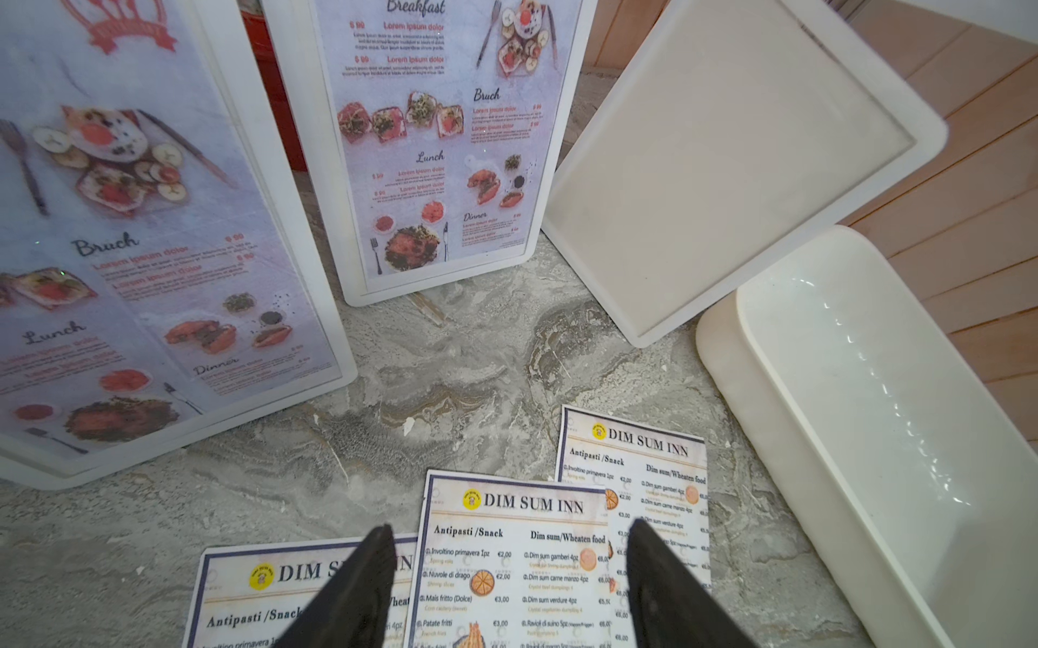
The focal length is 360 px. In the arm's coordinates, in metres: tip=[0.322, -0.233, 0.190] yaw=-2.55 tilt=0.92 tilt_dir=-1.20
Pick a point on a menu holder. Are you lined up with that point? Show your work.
Menu holder: pixel (430, 88)
Spot straight below the gripper: (440, 516)
Gap right in the picture ≈ -0.034 m
Gap up in the picture ≈ 0.196 m
Picture right, in the arm's axes = (cos(yaw), sin(yaw)) = (cos(-2.55), sin(-2.55)) = (-0.830, -0.558)
Picture up, in the arm's axes = (-sin(yaw), cos(yaw)) = (0.558, -0.830)
Move = gap right * picture right + gap up * picture up = -0.034 * (-0.830, -0.558) + 0.196 * (0.558, -0.830) = (0.138, -0.144) m
Target = tip + move = (0.322, -0.233) + (0.138, -0.144) = (0.460, -0.377) m
Distance to move = sqrt(0.138^2 + (-0.144)^2) = 0.199 m
Lined up (within 0.02 m)? 0.199 >= 0.02, so no
